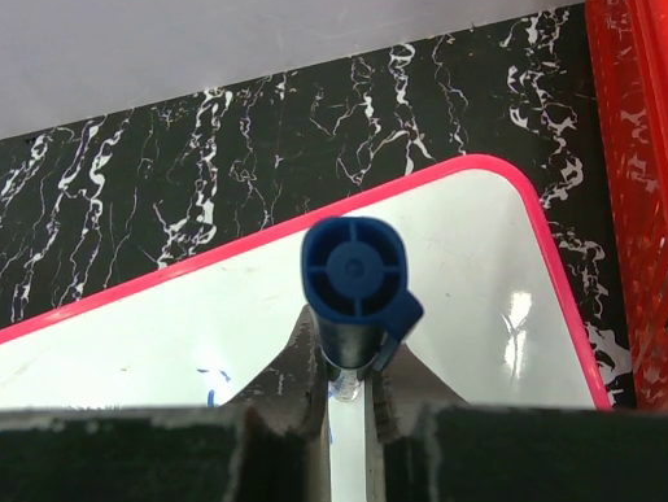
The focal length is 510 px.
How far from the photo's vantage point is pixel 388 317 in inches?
2.47

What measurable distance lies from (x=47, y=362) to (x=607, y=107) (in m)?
0.374

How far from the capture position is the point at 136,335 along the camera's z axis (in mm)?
227

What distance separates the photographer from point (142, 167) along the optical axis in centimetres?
55.6

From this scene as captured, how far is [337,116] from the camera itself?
19.93 inches

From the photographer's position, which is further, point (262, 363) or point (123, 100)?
point (123, 100)

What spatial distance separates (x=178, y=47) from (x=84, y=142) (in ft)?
0.555

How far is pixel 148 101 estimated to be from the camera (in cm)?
61.1

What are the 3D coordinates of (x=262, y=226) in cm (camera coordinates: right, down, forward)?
(-6.4, -2.2, 46.2)

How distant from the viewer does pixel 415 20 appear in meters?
0.510

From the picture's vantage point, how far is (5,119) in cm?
64.4

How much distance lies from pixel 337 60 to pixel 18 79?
14.31 inches

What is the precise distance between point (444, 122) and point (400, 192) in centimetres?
27.7

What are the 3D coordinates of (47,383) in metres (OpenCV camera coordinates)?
(-0.131, 0.060, 0.235)

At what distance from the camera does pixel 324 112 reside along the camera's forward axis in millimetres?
514

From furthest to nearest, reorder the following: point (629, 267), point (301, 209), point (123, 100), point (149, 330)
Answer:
point (123, 100), point (301, 209), point (629, 267), point (149, 330)

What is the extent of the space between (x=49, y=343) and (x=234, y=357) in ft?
0.278

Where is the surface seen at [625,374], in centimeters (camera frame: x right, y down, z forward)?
(18.3, 7.7, 30.8)

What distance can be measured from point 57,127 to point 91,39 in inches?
6.08

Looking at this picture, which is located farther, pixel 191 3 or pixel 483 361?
pixel 191 3

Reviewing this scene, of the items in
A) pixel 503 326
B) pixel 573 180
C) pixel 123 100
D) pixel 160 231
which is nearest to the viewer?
pixel 503 326

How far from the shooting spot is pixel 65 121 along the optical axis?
64.3 cm

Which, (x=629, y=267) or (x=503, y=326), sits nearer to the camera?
(x=503, y=326)
